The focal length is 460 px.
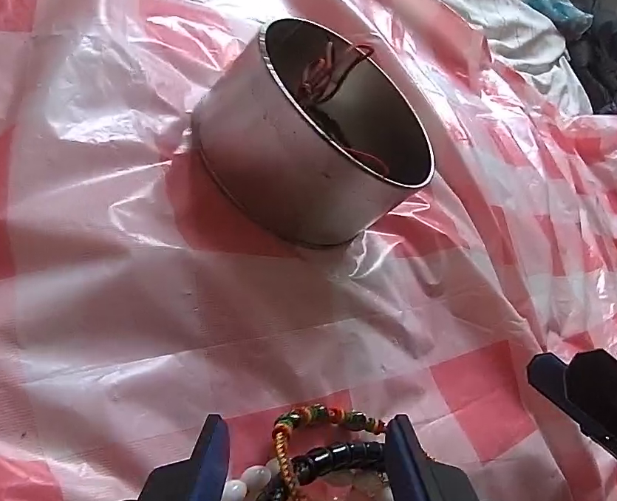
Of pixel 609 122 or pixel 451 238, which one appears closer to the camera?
pixel 451 238

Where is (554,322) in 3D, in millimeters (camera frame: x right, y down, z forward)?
(195, 51, 320)

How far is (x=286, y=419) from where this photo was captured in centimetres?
14.1

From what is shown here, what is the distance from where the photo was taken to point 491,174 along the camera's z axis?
1.132ft

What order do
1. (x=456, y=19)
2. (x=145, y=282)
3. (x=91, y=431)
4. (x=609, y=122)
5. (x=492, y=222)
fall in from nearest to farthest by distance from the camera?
1. (x=91, y=431)
2. (x=145, y=282)
3. (x=492, y=222)
4. (x=456, y=19)
5. (x=609, y=122)

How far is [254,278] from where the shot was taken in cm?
15.9

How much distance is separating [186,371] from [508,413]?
172mm

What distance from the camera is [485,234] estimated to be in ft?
0.914

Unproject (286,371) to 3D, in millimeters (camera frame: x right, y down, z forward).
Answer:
(-8, 41, 152)

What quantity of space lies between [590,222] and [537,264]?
0.276m

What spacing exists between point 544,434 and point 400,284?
0.120 meters

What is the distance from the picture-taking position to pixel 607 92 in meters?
0.881

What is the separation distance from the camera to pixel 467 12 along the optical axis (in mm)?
644

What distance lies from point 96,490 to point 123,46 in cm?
17.0

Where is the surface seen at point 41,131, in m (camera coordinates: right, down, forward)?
(-0.089, -0.043, 0.131)

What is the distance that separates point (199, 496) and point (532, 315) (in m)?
0.263

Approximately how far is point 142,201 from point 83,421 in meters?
0.075

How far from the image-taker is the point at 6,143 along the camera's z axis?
124 millimetres

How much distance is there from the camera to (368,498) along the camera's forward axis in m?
0.135

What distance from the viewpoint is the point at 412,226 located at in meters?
0.239

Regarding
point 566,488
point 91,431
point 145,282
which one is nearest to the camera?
point 91,431

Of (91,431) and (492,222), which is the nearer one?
(91,431)

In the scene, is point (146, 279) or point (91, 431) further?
point (146, 279)
